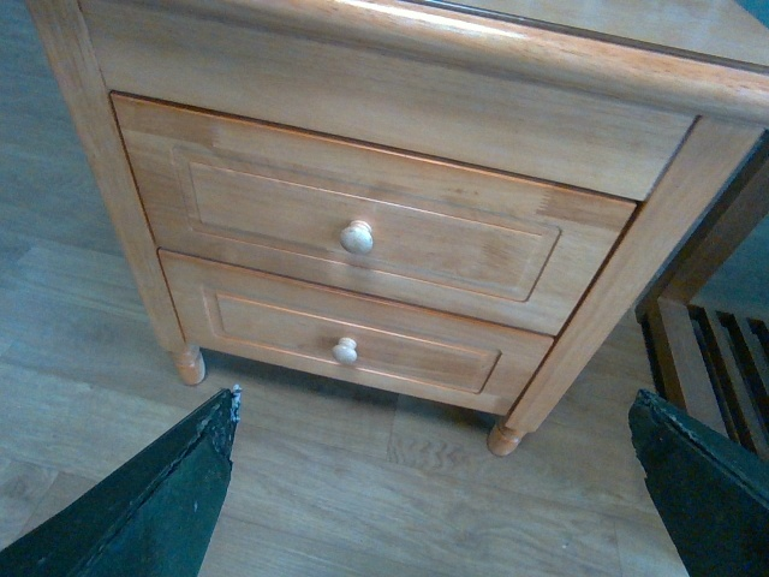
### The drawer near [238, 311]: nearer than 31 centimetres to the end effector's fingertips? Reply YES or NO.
NO

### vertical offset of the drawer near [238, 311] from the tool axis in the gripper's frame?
18.9 centimetres down

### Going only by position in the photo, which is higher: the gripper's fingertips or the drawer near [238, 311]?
the drawer near [238, 311]

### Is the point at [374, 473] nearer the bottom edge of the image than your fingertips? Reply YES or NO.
YES

